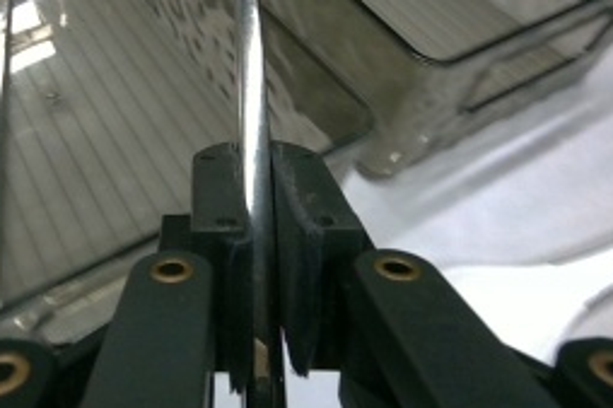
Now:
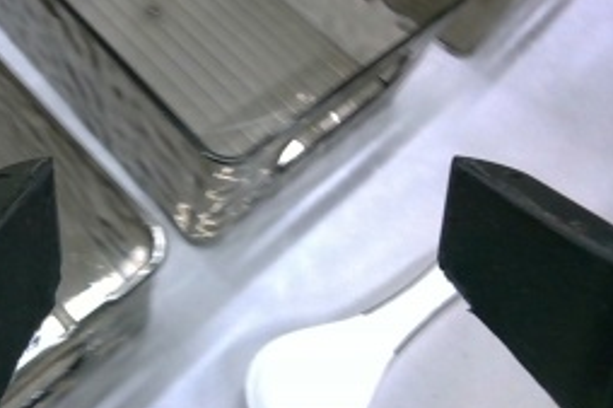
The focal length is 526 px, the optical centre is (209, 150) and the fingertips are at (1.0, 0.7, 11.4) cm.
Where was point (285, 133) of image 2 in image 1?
[491, 52]
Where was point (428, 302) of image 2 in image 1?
out of view
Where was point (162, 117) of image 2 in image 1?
[370, 24]
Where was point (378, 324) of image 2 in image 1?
[567, 275]
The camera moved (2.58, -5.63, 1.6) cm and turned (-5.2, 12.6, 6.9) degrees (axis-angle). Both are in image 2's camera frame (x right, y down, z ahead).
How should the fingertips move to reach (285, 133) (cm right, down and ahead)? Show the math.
Same point in image 1: (491, 52)
Lens distortion: small
Without the rotation = (491, 52) rotated by (5.2, -12.6, -6.9) degrees = (345, -13)
Parallax in y = -13 - 133 = -146 px
Pixels from centre = -13 - 150 = -163 px
Depth = (focal length * move down - pixels from centre * move ahead) / parallax = (526 * (-5.63) - (-163) * 1.6) / (-146) = (-2961.38 - (-260.8)) / (-146) = -2700.58 / (-146) = 18.5 cm
Right of the camera = (x - centre x) * depth / focal length = (285 - 209) * 18.5 / 526 = 2.7 cm
Down from the camera = (y - centre y) * depth / focal length = (133 - 150) * 18.5 / 526 = -0.6 cm
From the fingertips = (right, down, depth) - fingertips = (2.7, -0.6, 18.5) - (1.0, 0.7, 11.4) = (1.7, -1.3, 7.1) cm
Between the fingers? no
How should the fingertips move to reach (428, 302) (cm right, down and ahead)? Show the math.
Same point in image 1: out of view, so can't triangulate
Depth: about 22.2 cm
Right of the camera = (x - centre x) * depth / focal length = (428 - 209) * 22.2 / 526 = 9.2 cm
Down from the camera = (y - centre y) * depth / focal length = (302 - 150) * 22.2 / 526 = 6.4 cm
From the fingertips = (right, down, depth) - fingertips = (9.2, 6.4, 22.2) - (1.0, 0.7, 11.4) = (8.2, 5.7, 10.8) cm
Between the fingers? no
